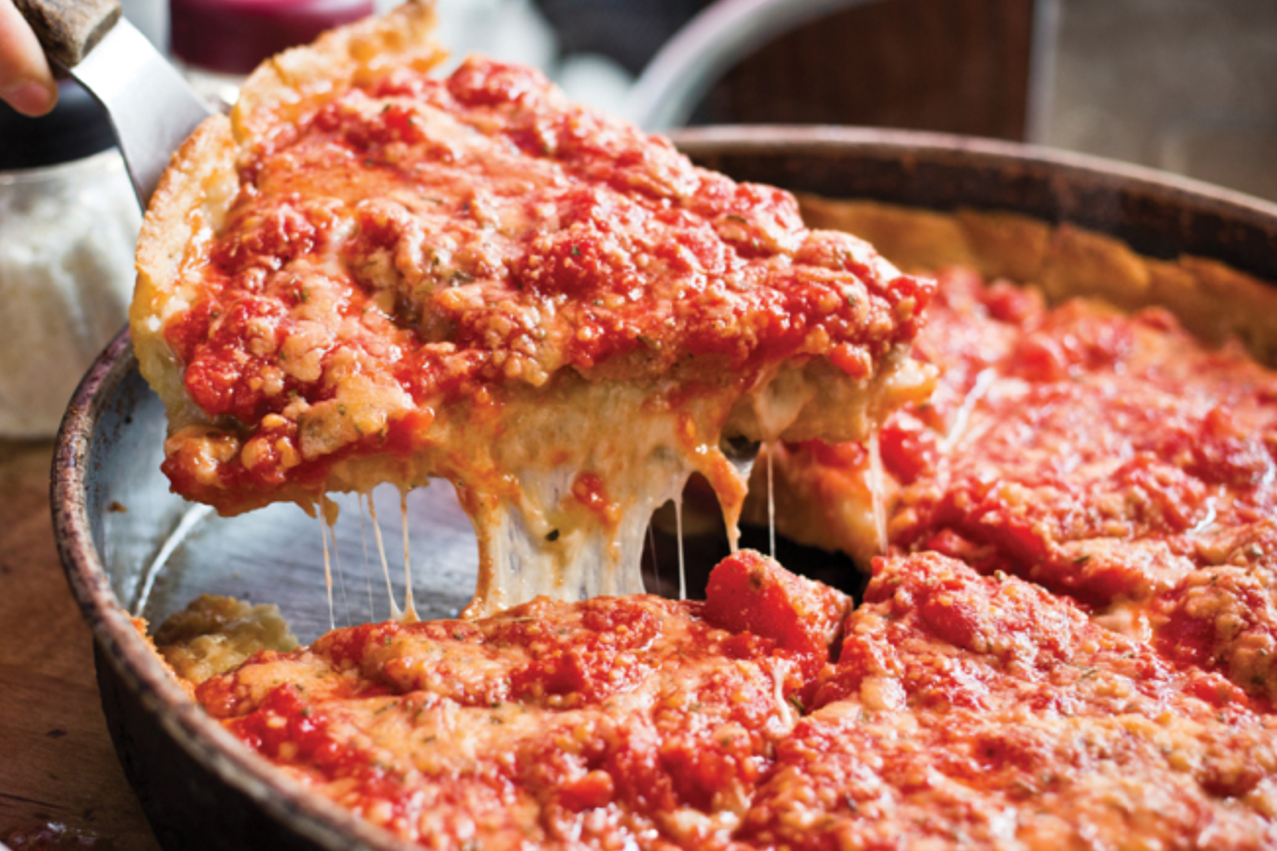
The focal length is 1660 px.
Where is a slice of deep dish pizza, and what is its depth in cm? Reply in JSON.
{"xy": [492, 307], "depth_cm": 34.4}
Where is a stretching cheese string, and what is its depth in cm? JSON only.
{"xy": [382, 549], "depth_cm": 35.2}
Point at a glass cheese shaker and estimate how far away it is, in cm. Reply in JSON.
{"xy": [10, 244], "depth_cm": 42.3}
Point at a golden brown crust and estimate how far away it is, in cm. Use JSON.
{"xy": [221, 171], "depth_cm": 37.3}
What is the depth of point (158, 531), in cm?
40.5
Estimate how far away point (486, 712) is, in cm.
31.7
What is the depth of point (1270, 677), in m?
0.329
